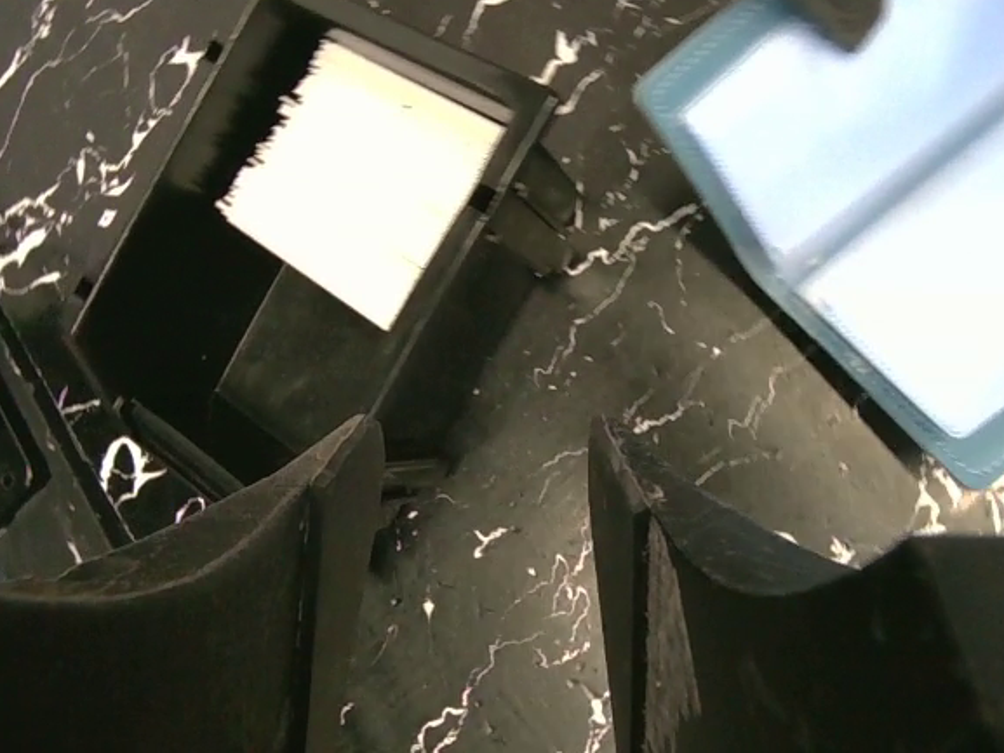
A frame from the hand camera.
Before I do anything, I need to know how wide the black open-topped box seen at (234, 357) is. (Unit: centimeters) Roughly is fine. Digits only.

13

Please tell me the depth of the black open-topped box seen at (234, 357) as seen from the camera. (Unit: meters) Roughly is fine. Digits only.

0.32

